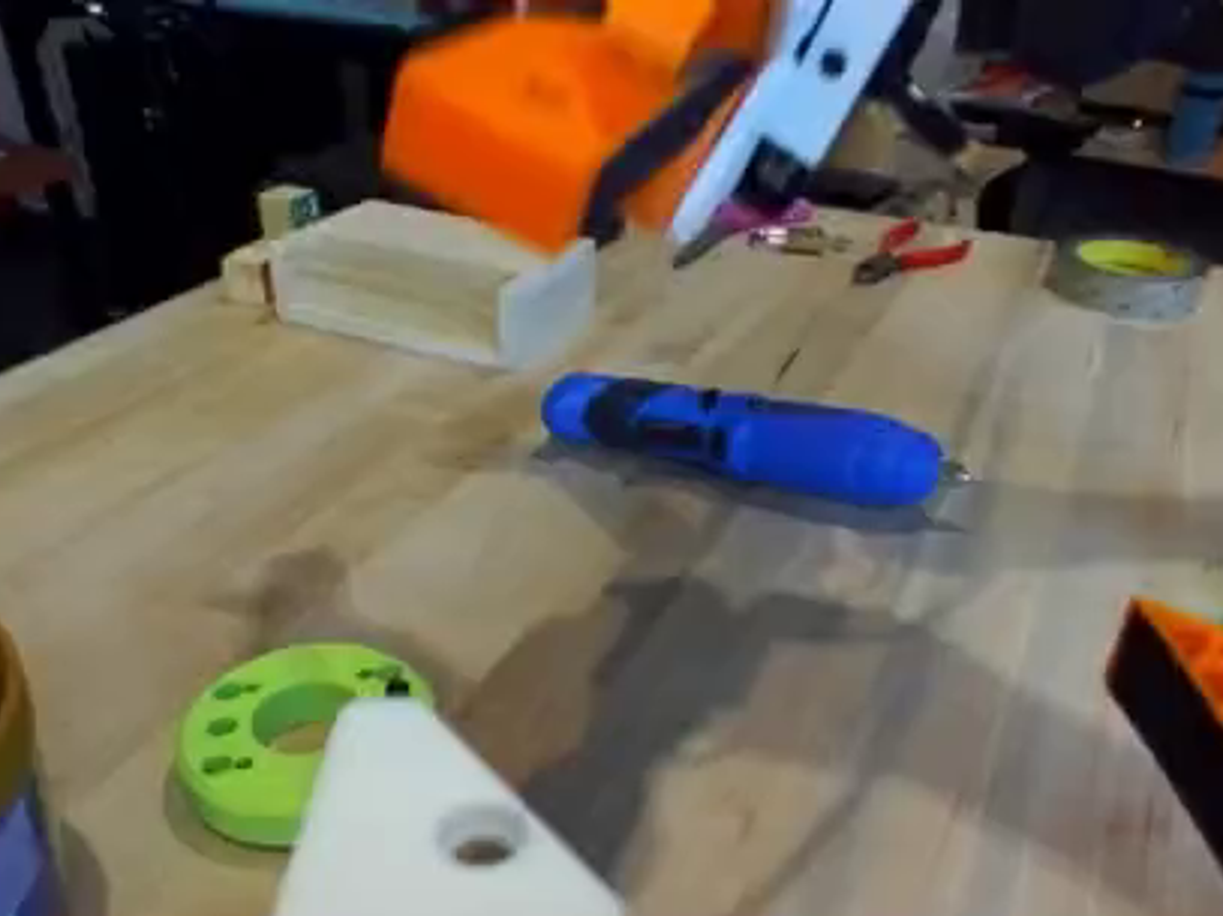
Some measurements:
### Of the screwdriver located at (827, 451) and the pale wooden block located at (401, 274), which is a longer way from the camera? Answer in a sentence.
Depth comparison of the screwdriver located at (827, 451) and the pale wooden block located at (401, 274): the farther is the pale wooden block.

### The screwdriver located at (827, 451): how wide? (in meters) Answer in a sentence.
The screwdriver located at (827, 451) has a width of 0.043 m.

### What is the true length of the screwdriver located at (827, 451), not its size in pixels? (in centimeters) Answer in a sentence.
Measured end to end, the screwdriver located at (827, 451) is approximately 22.5 cm.

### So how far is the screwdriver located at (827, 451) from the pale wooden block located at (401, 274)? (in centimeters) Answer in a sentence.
In the real scene, the screwdriver located at (827, 451) and the pale wooden block located at (401, 274) are separated by 32.1 cm, point to point.

